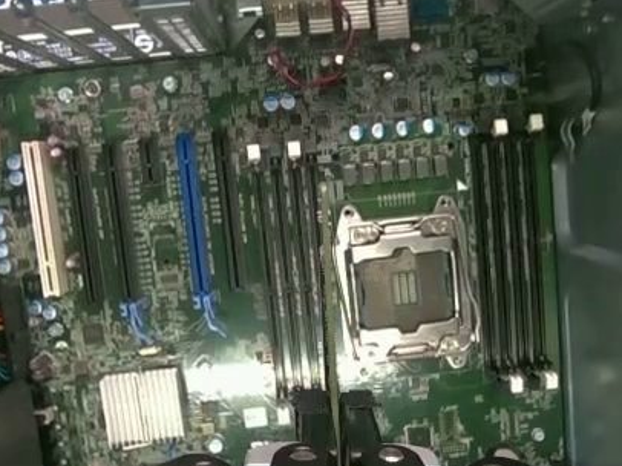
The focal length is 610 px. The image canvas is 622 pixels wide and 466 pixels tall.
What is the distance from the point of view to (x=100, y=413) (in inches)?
13.91

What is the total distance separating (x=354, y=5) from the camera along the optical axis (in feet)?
1.007

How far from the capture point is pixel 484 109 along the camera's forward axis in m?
0.342

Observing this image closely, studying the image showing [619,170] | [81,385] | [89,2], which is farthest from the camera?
[81,385]

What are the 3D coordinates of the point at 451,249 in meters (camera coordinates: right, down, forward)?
(0.080, 0.009, 0.345)

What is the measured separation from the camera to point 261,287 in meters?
0.348

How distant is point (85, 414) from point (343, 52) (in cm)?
25.7

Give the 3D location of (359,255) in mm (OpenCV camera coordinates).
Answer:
(27, 13, 344)

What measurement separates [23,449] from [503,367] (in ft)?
0.880

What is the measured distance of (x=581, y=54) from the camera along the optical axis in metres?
0.293

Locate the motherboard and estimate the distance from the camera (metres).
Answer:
(207,371), 0.353 metres

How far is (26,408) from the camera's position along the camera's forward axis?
32.1cm

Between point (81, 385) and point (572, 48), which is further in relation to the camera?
point (81, 385)

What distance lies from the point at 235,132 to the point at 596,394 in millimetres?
245

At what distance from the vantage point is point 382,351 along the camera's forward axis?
1.154ft

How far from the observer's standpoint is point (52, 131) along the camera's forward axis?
1.100 feet

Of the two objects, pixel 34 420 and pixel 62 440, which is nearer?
pixel 34 420

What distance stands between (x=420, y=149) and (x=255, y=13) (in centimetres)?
11.7

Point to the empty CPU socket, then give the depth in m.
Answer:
[405,279], 0.349 m
